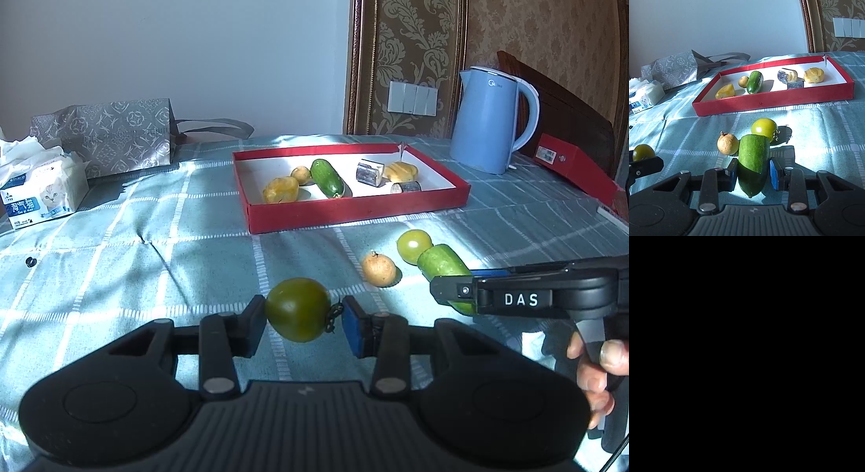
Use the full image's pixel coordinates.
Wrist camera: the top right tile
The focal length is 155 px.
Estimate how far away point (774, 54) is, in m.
0.709
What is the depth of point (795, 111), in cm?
25.0
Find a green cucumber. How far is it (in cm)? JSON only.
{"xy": [754, 158], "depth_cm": 12.5}
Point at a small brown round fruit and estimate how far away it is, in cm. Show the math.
Location: (727, 145)
Edge pixels: (724, 154), (731, 133)
Span in pixels = sqrt((731 - 724)^2 + (154 - 133)^2) = 22 px
Real span: about 2.9 cm
Distance = focal length * real span / span in pixels = 155 * 2.9 / 22 = 20.4 cm
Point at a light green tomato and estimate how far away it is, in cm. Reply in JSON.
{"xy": [764, 128], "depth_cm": 19.5}
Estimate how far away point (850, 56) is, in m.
0.422
